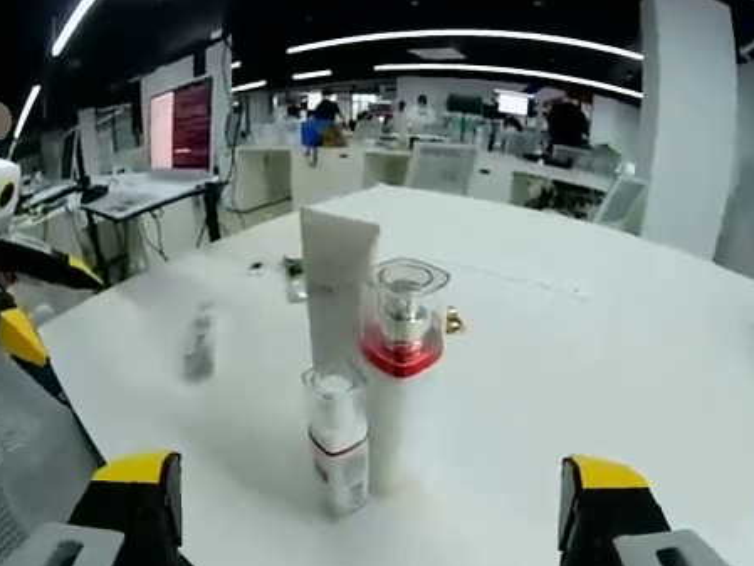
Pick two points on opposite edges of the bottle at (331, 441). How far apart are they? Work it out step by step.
Physical size: about 3.1 cm
Edge pixels: (311, 443), (367, 439)
Size in pixels = sqrt((367 - 311)^2 + (443 - 439)^2) = 56 px
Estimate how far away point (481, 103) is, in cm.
495.6
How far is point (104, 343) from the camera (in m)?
0.393
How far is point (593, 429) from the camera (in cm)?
27.0
